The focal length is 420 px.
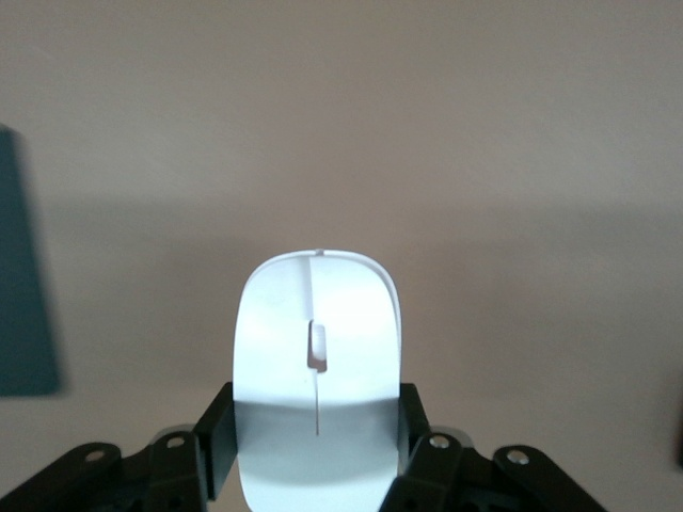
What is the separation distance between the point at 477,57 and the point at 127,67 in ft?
0.774

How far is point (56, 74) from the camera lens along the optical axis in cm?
28.4

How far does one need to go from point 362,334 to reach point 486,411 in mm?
215

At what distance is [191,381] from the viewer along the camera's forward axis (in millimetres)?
316

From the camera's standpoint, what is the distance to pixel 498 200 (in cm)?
28.3

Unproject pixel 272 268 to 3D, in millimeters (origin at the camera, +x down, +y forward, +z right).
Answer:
(3, 138, -24)

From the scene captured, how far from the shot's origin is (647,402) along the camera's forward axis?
30.1 cm

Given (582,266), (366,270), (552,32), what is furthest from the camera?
(582,266)

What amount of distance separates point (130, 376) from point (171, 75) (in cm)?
22.4

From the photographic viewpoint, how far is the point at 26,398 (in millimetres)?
325

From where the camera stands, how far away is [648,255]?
28.4 cm

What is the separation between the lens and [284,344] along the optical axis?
0.140 m

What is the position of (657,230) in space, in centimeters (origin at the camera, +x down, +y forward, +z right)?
(-2.0, 28.1, 21.5)

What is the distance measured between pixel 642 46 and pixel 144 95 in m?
0.331

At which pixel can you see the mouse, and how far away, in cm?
[318, 374], 14.1 cm

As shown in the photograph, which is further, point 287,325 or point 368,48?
point 368,48

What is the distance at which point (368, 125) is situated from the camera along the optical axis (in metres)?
0.279
